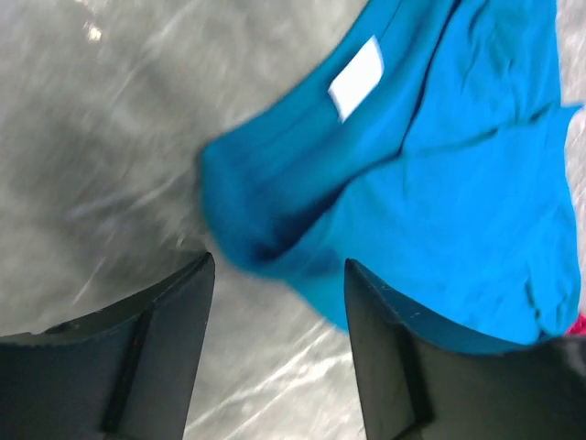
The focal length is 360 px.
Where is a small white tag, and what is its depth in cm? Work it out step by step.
Position in the image: (361, 75)
Opposite edges: (335, 105), (380, 53)
Size in the image = sqrt((380 - 335)**2 + (105 - 53)**2) = 69 px
Actual size ~ 3.1 cm
Distance = focal length * actual size / size in the image = 360 * 3.1 / 69 = 16.2 cm
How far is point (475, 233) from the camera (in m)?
0.263
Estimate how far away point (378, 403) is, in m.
0.089
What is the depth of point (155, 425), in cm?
9.0
